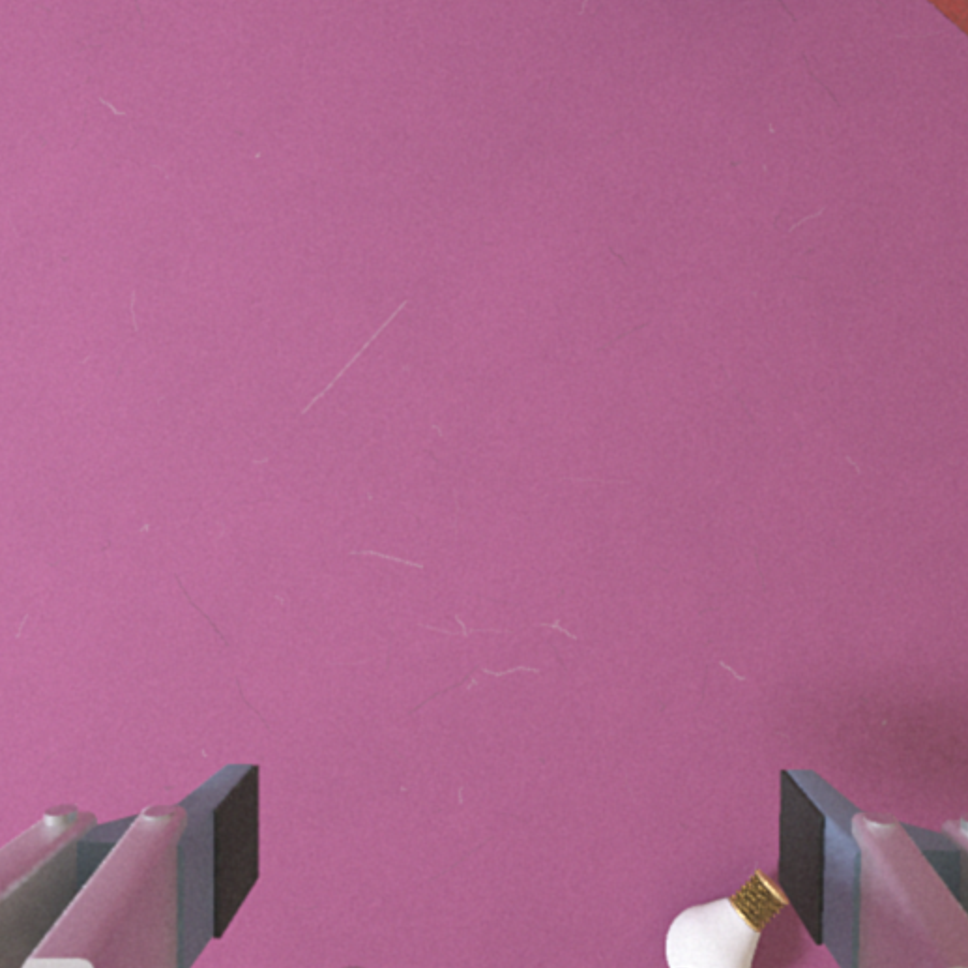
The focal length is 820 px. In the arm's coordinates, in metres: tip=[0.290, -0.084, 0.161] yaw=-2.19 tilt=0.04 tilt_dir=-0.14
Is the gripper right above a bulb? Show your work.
Bulb: at (723, 929)
Where the gripper would land: (528, 671)
Offset right in the picture ≈ 0.064 m
Offset up in the picture ≈ -0.077 m
Picture right, in the arm's axes = (cos(yaw), sin(yaw)) = (cos(-2.19), sin(-2.19)) = (-0.580, -0.814)
Picture up, in the arm's axes = (-sin(yaw), cos(yaw)) = (0.814, -0.580)
Move = offset right × picture right + offset up × picture up = 0.064 × (-0.580, -0.814) + (-0.077) × (0.814, -0.580) = (-0.100, -0.007) m
Goal = tip + move = (0.290, -0.084) + (-0.100, -0.007) = (0.190, -0.091) m
Distance to move = √((-0.100)² + (-0.007)²) = 0.100 m
Lined up (within 0.02 m)? 0.100 ≥ 0.02, so no
